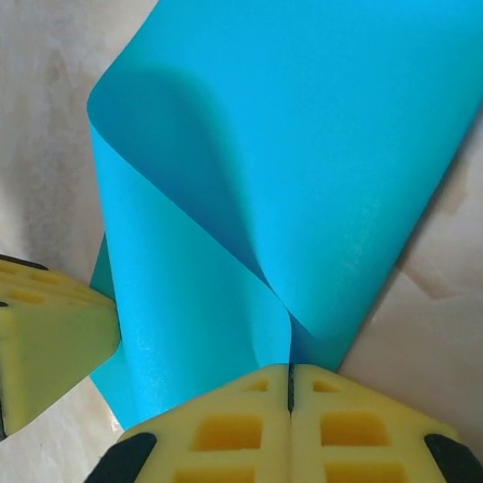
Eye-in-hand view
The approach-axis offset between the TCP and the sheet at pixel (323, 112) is 1.9 centimeters.
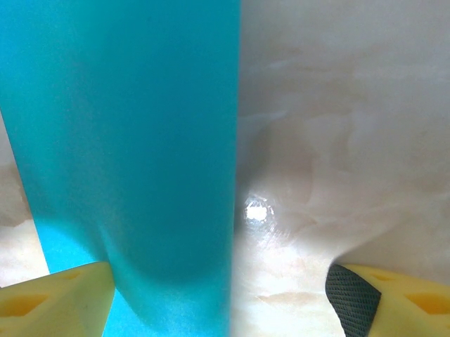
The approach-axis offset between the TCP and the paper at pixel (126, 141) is 1.3 centimeters.
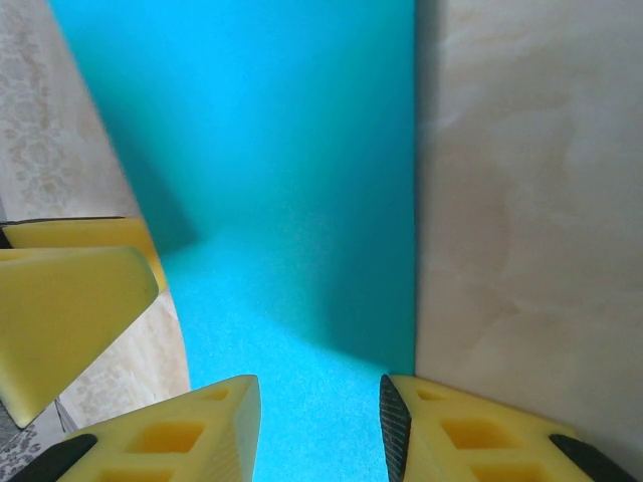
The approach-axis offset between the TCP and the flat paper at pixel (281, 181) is 2.7 centimeters.
